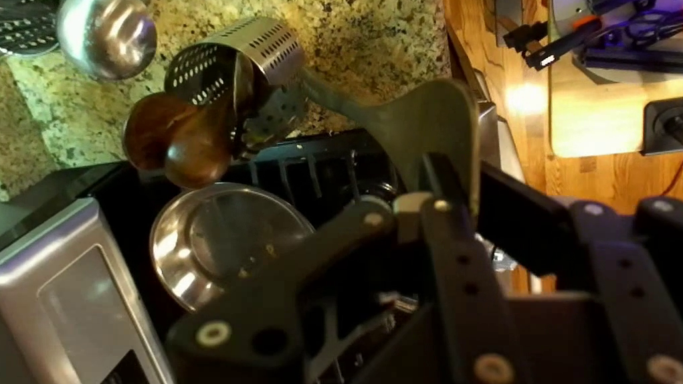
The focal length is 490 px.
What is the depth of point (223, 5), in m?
0.670
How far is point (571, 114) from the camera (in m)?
0.739
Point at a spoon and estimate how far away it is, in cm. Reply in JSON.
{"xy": [199, 158], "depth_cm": 52.2}
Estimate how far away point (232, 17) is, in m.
0.677
